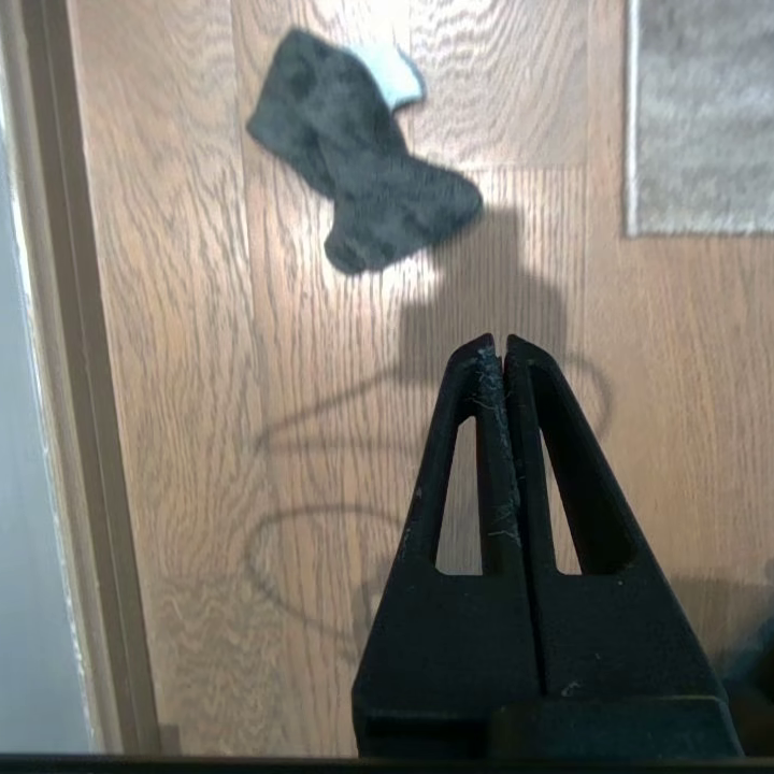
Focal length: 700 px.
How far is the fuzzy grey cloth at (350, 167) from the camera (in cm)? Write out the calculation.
Actual span ≈ 15.8 cm
Edges: (266, 75), (423, 246)
Span in pixels = sqrt((423 - 266)^2 + (246 - 75)^2) = 232 px
Depth = focal length * actual span / span in pixels = 700 * 15.8 / 232 = 47.7 cm
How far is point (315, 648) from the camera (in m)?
0.608
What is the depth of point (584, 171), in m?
0.521
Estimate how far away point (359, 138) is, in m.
0.452
